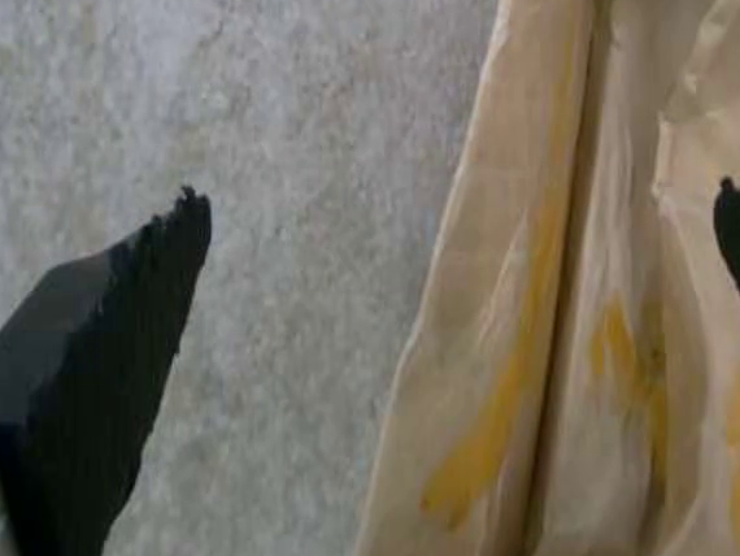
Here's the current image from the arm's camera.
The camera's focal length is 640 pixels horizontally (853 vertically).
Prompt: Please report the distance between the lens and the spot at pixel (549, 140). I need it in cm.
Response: 13.3 cm from the camera.

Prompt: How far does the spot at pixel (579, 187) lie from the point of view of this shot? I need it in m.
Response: That's 0.166 m.

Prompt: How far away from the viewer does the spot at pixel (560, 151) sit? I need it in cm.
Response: 14.1 cm, roughly.

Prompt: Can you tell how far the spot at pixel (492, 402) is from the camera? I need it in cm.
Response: Depth: 13.4 cm.

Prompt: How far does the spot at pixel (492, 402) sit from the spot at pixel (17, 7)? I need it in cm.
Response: Roughly 23.3 cm in a straight line.

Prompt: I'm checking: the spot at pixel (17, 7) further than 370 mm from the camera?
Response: no

